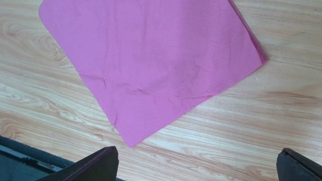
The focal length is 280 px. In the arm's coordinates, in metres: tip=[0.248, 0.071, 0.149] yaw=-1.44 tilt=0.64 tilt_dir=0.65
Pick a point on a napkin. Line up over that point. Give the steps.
Napkin: pixel (148, 53)
Going straight down, the gripper lands at: (246, 96)
Error right in the picture ≈ -0.105 m
Error up in the picture ≈ 0.039 m
Picture right, in the arm's axes = (cos(yaw), sin(yaw)) = (cos(-1.44), sin(-1.44)) = (0.130, -0.991)
Picture up, in the arm's axes = (-sin(yaw), cos(yaw)) = (0.991, 0.130)
Move = error right * picture right + error up * picture up = -0.105 * (0.130, -0.991) + 0.039 * (0.991, 0.130) = (0.025, 0.109) m
Goal = tip + move = (0.248, 0.071) + (0.025, 0.109) = (0.273, 0.180) m
Distance to move = sqrt(0.025^2 + 0.109^2) = 0.112 m
Lined up to begin with (within 0.02 m)? 0.112 >= 0.02, so no
